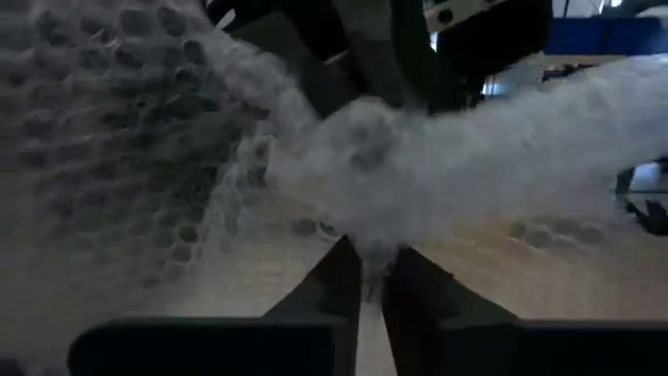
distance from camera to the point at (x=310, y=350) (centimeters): 3.4
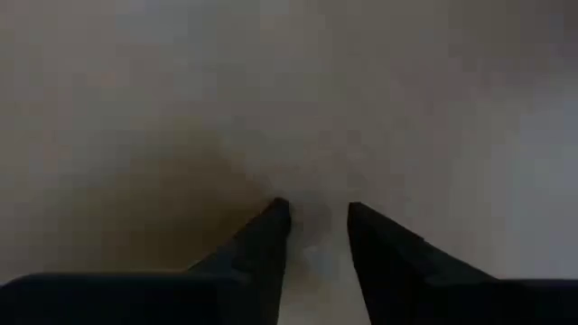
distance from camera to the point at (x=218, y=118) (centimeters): 9.1
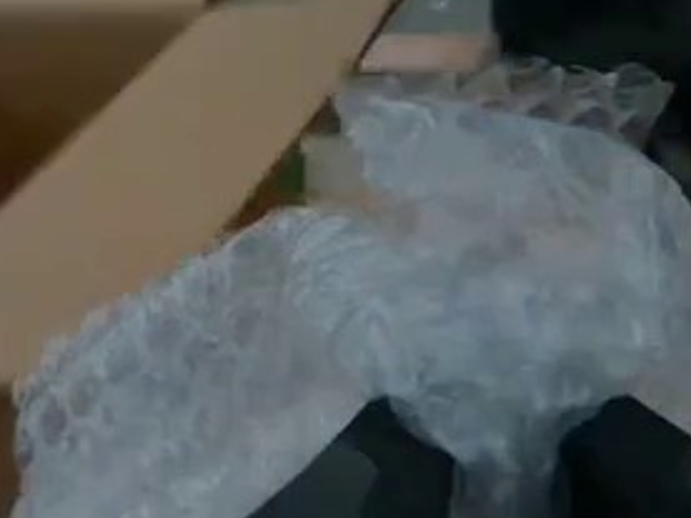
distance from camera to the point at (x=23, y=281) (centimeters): 27.0
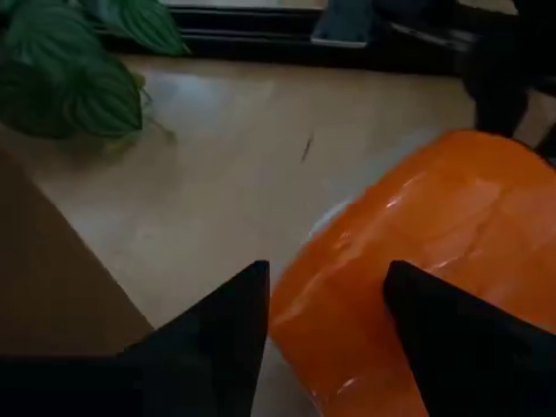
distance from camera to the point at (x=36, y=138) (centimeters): 27.3
